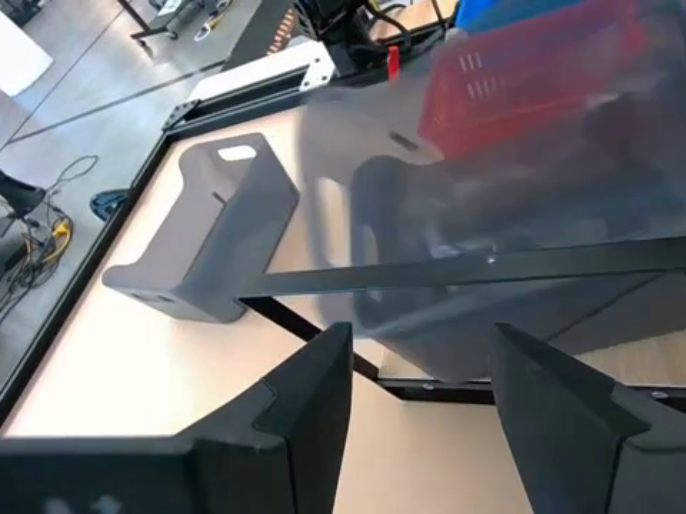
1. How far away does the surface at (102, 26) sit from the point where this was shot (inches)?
roughly 204.2 inches
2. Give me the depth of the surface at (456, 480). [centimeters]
roughly 28.5 centimeters
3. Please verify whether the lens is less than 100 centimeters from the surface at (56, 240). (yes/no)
no
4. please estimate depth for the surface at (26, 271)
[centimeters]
roughly 286.7 centimeters
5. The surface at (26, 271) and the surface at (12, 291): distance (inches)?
roughly 5.3 inches
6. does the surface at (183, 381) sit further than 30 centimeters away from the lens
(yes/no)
yes
